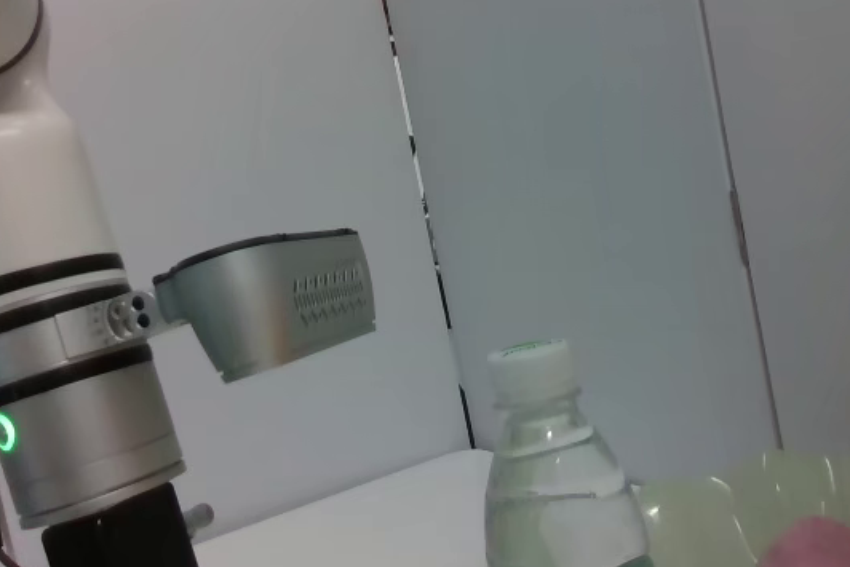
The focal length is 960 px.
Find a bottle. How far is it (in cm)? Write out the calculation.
Location: (571, 566)
Edge pixels: (486, 502), (627, 481)
Apparent size = sqrt((627 - 486)**2 + (502 - 481)**2) = 143 px
Physical size ~ 5.2 cm
Depth = focal length * physical size / apparent size = 960 * 5.2 / 143 = 34.9 cm
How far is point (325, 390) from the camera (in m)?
0.880
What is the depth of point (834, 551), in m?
0.450
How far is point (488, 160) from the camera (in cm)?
82.2
